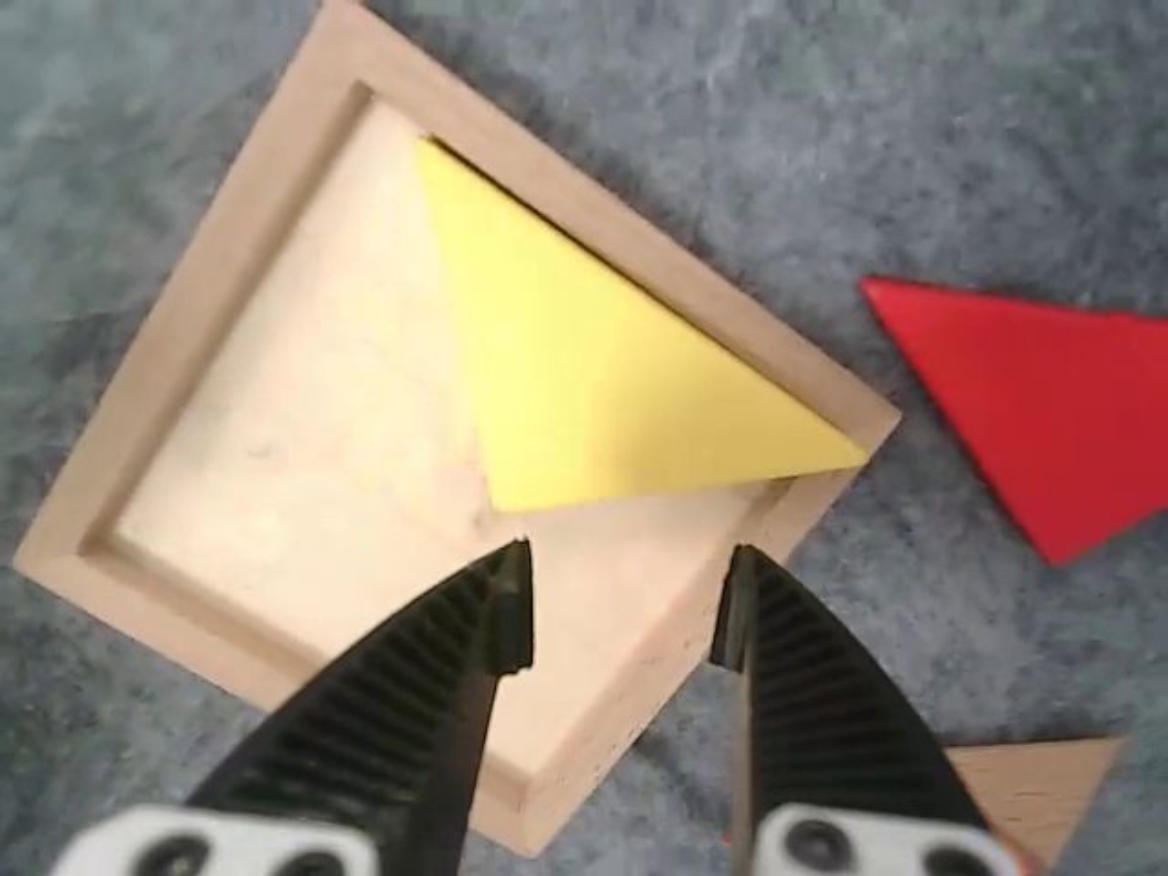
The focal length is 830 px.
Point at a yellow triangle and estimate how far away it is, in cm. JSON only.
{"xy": [586, 382], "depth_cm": 15.5}
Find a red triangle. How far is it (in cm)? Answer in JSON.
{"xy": [1041, 411], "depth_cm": 15.7}
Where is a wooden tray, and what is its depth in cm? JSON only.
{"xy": [219, 274], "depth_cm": 15.4}
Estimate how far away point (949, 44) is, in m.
0.15
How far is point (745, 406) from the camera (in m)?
0.15
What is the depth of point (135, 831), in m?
0.07
